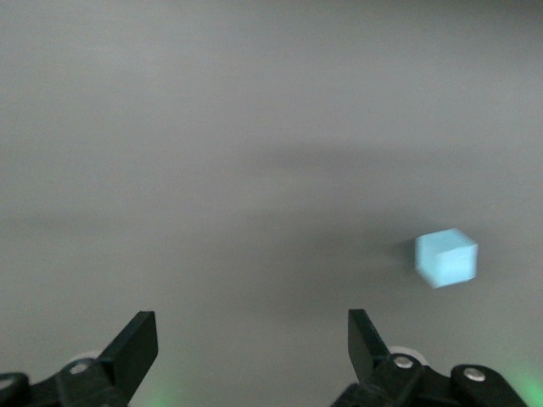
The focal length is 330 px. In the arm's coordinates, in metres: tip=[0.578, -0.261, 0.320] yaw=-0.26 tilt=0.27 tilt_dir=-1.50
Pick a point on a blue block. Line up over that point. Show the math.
Blue block: pixel (445, 253)
Where the gripper would land: (245, 174)
Gap right in the image: about 0.297 m
Gap up in the image: about -0.126 m
Image right, in the arm's axes = (cos(yaw), sin(yaw)) = (cos(-0.26), sin(-0.26)) = (0.966, -0.257)
Image up, in the arm's axes = (-sin(yaw), cos(yaw)) = (0.257, 0.966)
Move = gap right * image right + gap up * image up = 0.297 * (0.966, -0.257) + (-0.126) * (0.257, 0.966) = (0.255, -0.198) m
Goal = tip + move = (0.578, -0.261) + (0.255, -0.198) = (0.833, -0.459) m
Distance to move = sqrt(0.255^2 + (-0.198)^2) = 0.323 m
Lined up already (within 0.02 m)? 0.323 >= 0.02, so no
